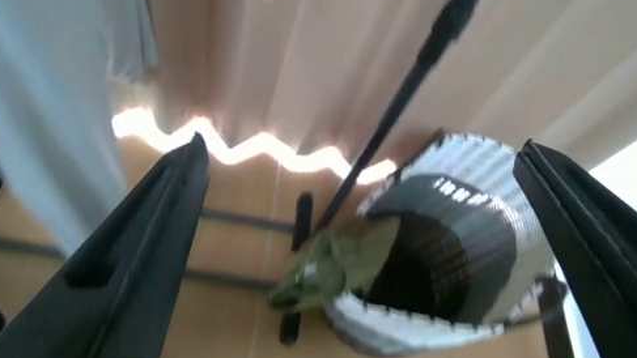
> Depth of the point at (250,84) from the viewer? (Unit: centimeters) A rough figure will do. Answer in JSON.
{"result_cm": 102}
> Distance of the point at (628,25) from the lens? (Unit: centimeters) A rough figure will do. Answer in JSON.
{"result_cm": 81}
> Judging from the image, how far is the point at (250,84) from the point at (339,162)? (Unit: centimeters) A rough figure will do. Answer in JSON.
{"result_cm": 35}
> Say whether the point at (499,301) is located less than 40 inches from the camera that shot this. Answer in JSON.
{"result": true}
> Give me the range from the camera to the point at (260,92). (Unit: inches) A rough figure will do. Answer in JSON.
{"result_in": 41}
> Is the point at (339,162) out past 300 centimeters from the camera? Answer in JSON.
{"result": false}
